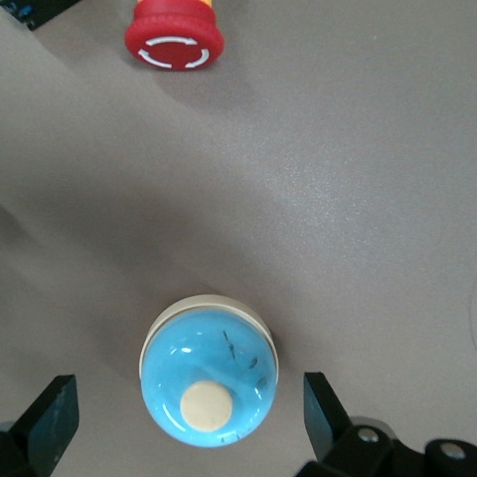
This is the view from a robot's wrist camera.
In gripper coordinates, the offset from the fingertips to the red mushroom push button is 0.4 centimetres left, 13.6 centimetres up and 1.1 centimetres back.
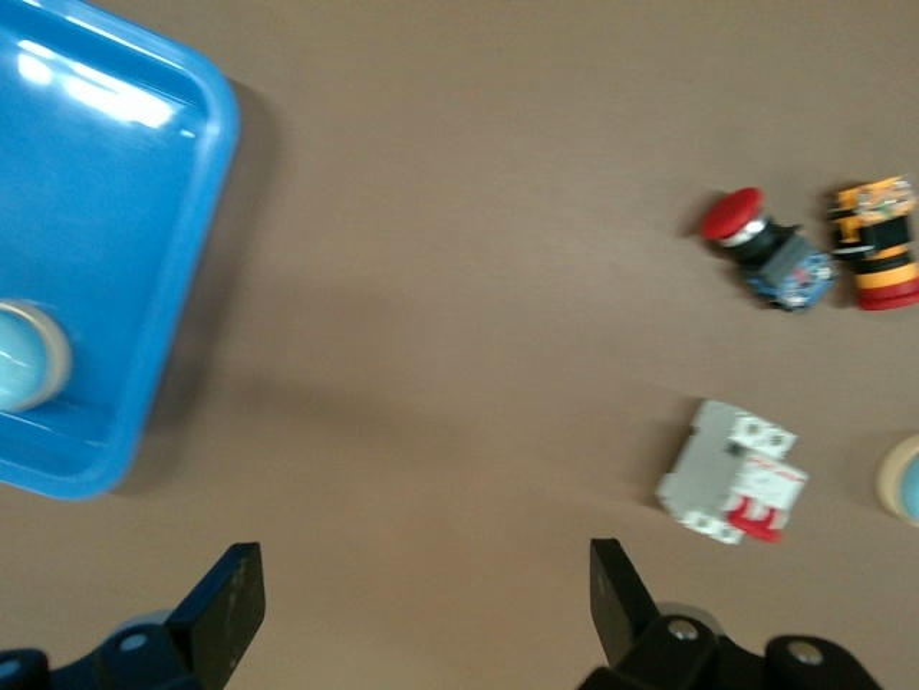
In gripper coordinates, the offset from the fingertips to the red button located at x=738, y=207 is 17.3 centimetres right, 12.2 centimetres up and 17.1 centimetres forward.
